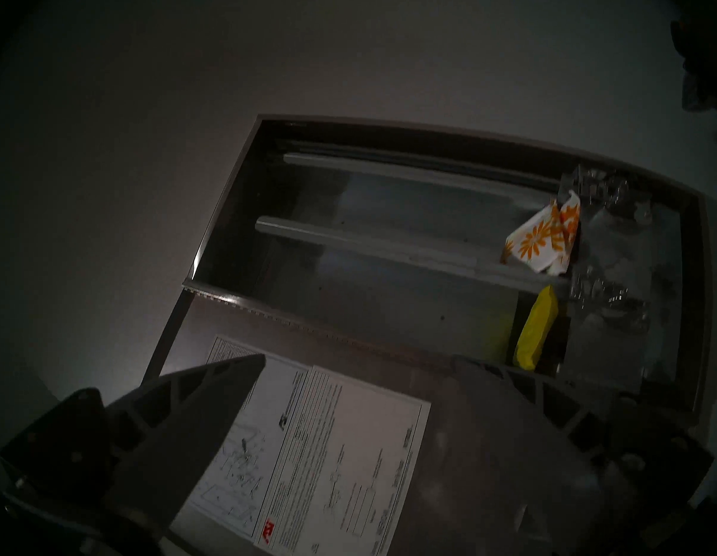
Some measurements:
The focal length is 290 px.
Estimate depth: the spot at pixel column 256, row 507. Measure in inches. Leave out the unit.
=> 10.7
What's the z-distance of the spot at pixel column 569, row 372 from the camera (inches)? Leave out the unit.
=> 10.7
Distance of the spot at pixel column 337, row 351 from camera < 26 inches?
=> Yes
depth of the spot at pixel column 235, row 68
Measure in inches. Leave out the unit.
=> 21.3
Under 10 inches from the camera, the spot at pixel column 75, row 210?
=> No
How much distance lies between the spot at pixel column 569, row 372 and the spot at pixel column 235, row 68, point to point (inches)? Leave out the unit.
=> 30.1
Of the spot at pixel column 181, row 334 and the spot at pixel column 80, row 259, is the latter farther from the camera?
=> Yes
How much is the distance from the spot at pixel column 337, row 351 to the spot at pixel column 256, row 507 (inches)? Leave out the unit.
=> 7.5
